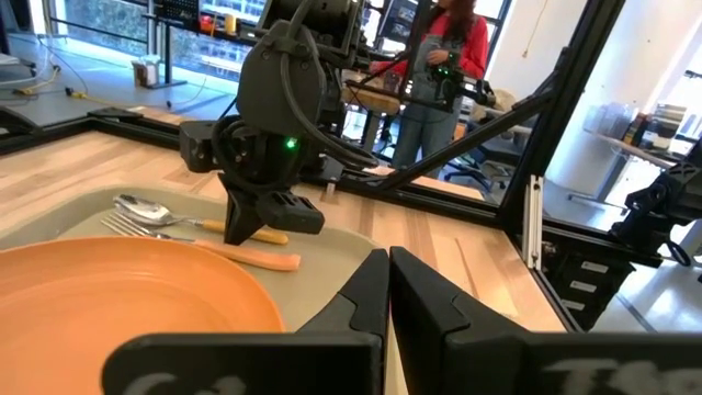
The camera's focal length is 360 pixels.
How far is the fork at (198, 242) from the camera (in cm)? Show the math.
Physical size: about 21.8 cm
Edges: (102, 220), (299, 265)
Size in pixels = sqrt((299 - 102)^2 + (265 - 220)^2) = 202 px
Depth = focal length * physical size / size in pixels = 360 * 21.8 / 202 = 38.9 cm
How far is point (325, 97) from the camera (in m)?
0.267
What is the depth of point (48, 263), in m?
0.272
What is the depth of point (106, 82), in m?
3.453
